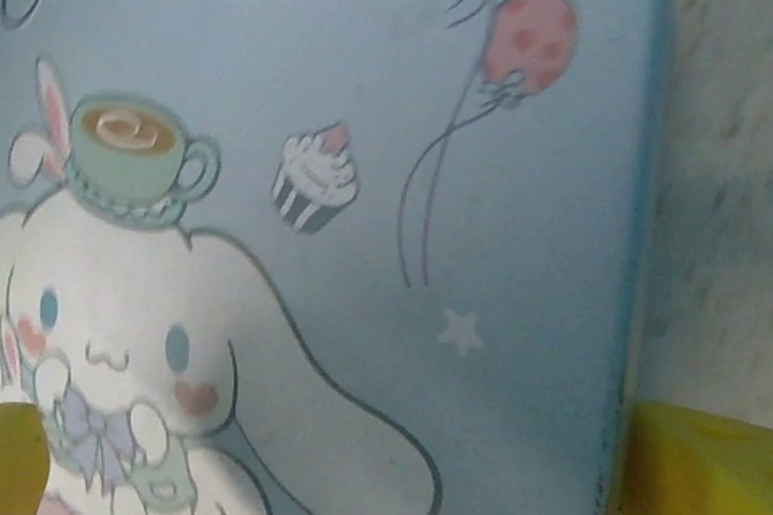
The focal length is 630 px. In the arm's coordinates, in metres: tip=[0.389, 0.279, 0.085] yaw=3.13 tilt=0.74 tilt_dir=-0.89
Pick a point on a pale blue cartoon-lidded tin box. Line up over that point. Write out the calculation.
Pale blue cartoon-lidded tin box: pixel (267, 184)
Spot straight below the gripper: (323, 433)
Gap right in the image: about -0.006 m
Gap up in the image: about 0.036 m
Image right, in the arm's axes = (cos(yaw), sin(yaw)) = (cos(3.13), sin(3.13)) = (-1.000, 0.012)
Image up, in the arm's axes = (-sin(yaw), cos(yaw)) = (-0.012, -1.000)
Move = gap right * image right + gap up * image up = -0.006 * (-1.000, 0.012) + 0.036 * (-0.012, -1.000) = (0.006, -0.036) m
Goal = tip + move = (0.389, 0.279) + (0.006, -0.036) = (0.395, 0.243) m
Length of the move = sqrt(0.006^2 + (-0.036)^2) = 0.036 m
Lined up before moving (within 0.02 m)? 0.036 >= 0.02, so no
